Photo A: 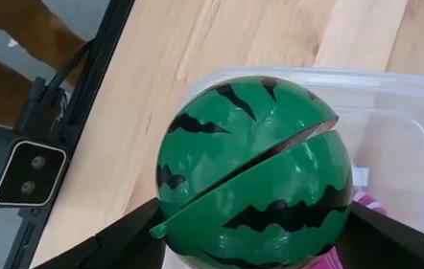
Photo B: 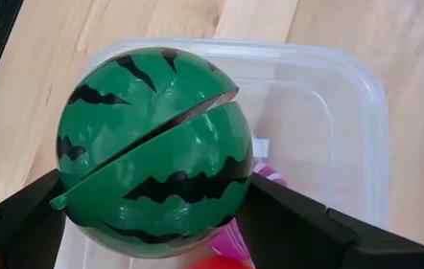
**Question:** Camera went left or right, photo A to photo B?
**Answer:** right

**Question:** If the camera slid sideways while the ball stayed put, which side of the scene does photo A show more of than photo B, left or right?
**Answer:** left

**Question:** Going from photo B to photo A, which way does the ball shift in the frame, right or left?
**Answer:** right

